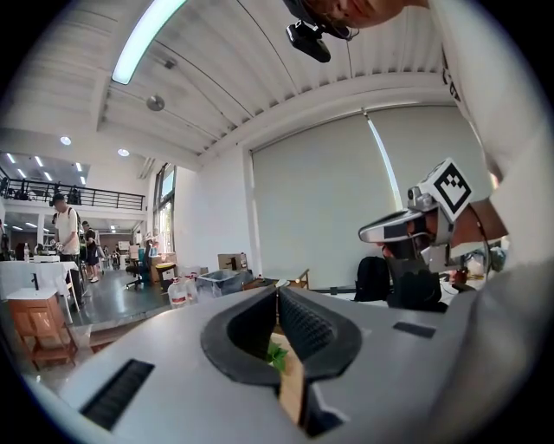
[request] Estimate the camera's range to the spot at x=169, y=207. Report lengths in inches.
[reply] 148.1 inches
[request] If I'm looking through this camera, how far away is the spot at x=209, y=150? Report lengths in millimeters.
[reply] 2160 millimeters
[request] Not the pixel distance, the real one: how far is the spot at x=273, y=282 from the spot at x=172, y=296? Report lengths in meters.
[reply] 1.527 meters
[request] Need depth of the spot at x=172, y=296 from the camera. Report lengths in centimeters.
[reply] 145.4 centimeters
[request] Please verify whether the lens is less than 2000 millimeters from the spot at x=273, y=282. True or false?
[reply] true
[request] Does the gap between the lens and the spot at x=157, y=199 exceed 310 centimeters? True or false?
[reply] true
